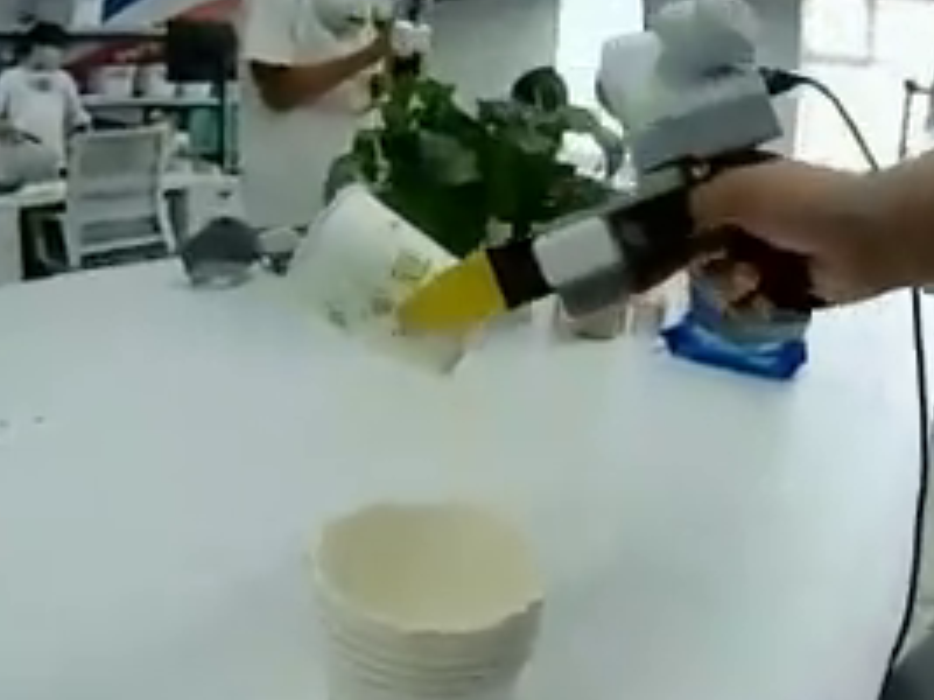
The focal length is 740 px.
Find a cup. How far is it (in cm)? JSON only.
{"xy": [428, 589], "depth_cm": 25.2}
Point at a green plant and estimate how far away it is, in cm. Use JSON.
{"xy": [473, 180], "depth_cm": 79.1}
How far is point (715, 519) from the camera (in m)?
0.475
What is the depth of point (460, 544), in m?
0.252
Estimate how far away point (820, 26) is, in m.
4.466
